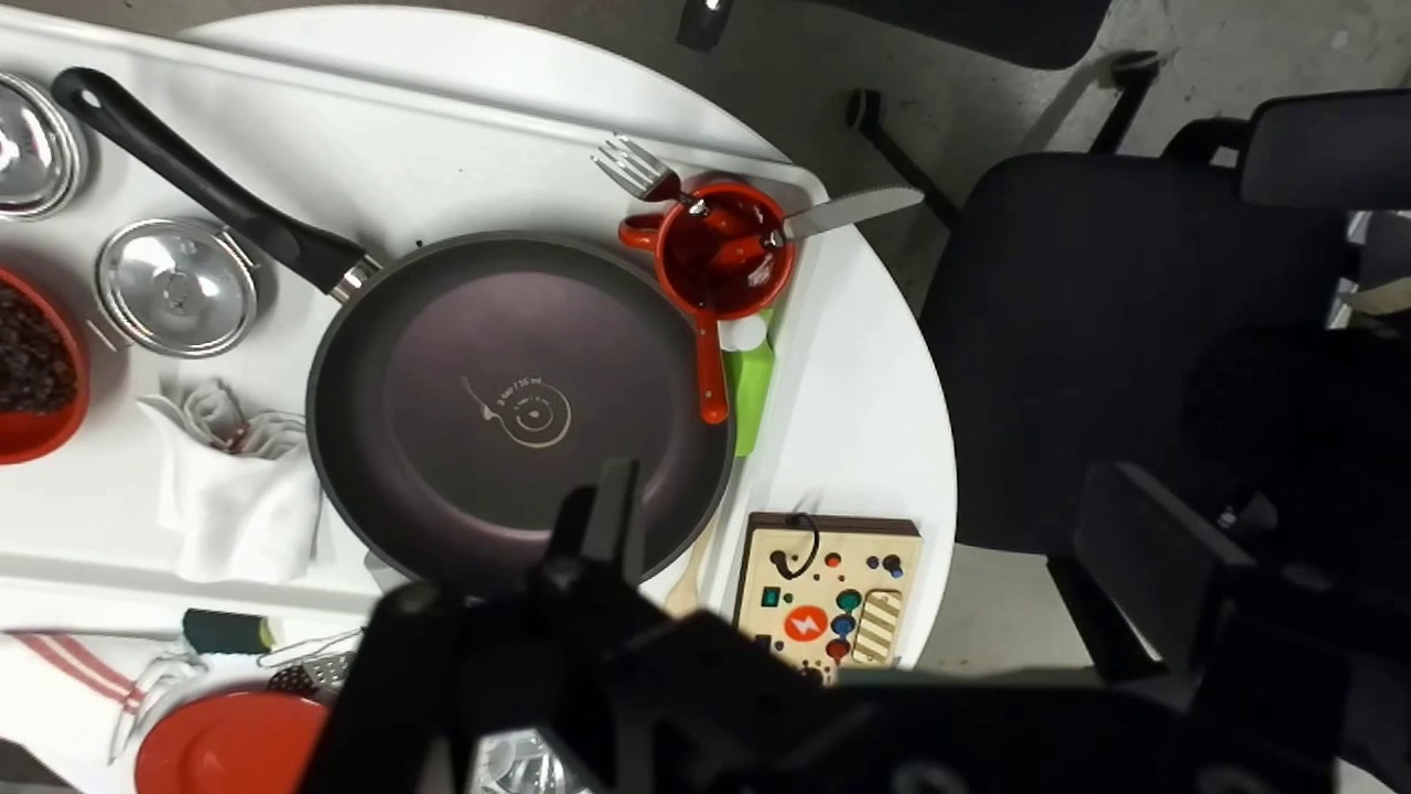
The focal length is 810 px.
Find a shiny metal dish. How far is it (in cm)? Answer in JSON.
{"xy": [173, 279], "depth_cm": 54.7}
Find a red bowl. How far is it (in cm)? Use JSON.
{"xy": [36, 433], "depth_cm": 57.2}
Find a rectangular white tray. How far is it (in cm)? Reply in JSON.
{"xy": [404, 167], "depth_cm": 56.2}
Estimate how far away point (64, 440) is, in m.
0.57
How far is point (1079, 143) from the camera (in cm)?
132.6
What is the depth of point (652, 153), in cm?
56.0
